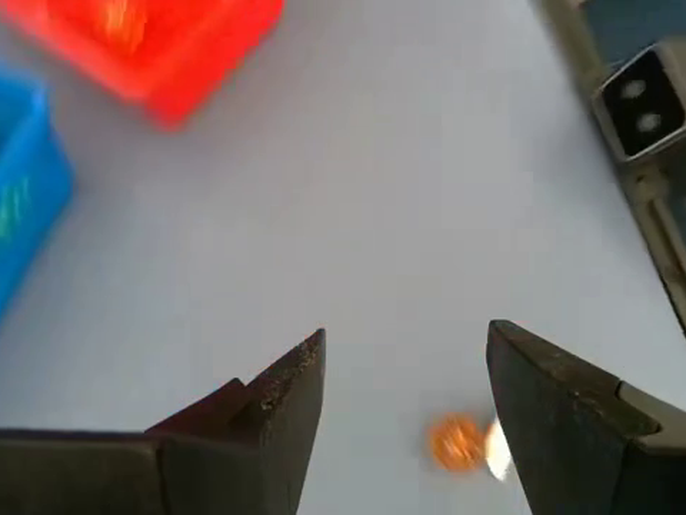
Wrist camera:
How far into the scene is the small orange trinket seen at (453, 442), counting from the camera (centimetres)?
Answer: Looks like 19.4 centimetres.
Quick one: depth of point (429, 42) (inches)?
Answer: Point (429, 42) sits about 10.1 inches away.
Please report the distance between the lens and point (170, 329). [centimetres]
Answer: Close to 20.4 centimetres.
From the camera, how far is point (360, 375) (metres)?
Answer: 0.207 metres from the camera.
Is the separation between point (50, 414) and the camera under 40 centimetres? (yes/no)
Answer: yes
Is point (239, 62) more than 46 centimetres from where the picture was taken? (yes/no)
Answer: no
